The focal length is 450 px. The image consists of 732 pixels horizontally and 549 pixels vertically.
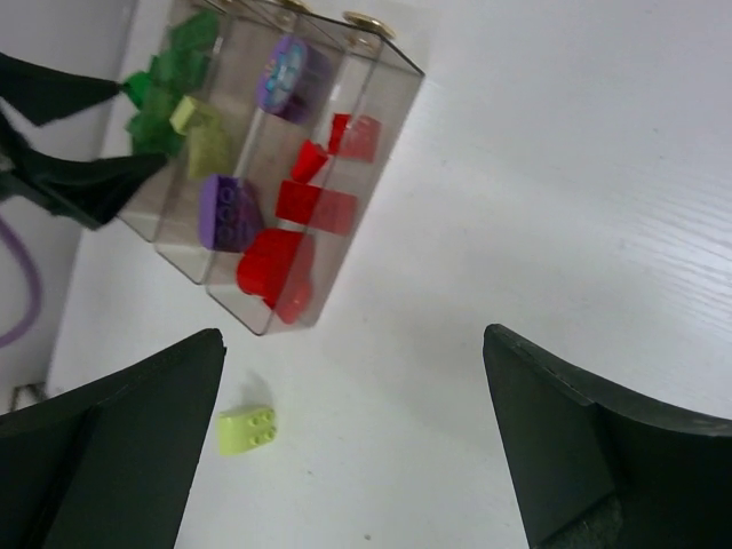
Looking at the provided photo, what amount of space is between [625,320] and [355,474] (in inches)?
9.10

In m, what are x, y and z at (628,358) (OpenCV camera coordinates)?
(0.151, 0.047, 0.260)

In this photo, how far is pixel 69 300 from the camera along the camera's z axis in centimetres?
62.4

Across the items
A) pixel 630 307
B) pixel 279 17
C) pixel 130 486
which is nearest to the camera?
pixel 130 486

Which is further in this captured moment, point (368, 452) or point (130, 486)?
point (368, 452)

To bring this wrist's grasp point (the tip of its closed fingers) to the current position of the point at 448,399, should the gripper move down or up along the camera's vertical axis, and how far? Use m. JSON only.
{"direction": "down", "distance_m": 0.067}

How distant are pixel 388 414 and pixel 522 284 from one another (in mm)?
142

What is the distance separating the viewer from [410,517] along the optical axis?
33.5 centimetres

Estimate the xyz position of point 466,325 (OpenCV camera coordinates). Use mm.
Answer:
(68, 33, 313)

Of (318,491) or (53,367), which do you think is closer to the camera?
(318,491)

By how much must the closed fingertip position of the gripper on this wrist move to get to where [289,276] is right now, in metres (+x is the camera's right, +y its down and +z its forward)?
(-0.051, -0.020, 0.175)

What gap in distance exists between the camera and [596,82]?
10.63 inches

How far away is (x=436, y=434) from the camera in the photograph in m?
0.324

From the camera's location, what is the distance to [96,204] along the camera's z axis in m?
0.361

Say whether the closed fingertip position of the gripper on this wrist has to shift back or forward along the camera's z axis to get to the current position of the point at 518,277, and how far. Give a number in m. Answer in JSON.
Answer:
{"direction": "forward", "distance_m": 0.145}

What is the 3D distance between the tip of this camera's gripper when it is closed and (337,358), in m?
0.229

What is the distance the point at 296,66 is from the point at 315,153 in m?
0.068

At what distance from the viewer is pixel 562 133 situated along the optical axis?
281 millimetres

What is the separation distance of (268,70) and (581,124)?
246mm

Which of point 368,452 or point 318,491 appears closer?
point 368,452

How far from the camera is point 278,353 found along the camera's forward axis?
0.409 metres

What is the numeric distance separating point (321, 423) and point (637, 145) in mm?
304

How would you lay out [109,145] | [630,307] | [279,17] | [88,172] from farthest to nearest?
[109,145], [279,17], [88,172], [630,307]

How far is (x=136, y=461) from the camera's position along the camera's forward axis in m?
0.094

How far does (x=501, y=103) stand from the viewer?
0.301 meters

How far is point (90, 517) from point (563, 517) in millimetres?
89

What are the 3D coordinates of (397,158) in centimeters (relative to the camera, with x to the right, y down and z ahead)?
(2.2, -9.1, 34.6)
